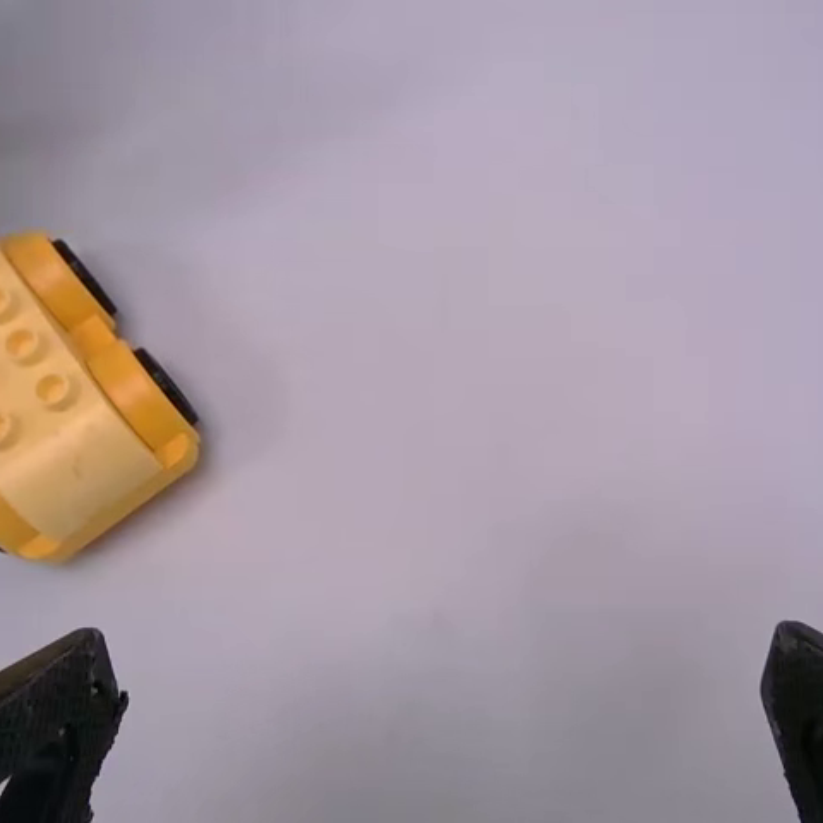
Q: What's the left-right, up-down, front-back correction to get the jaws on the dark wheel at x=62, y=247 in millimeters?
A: 110 left / 33 up / 126 forward
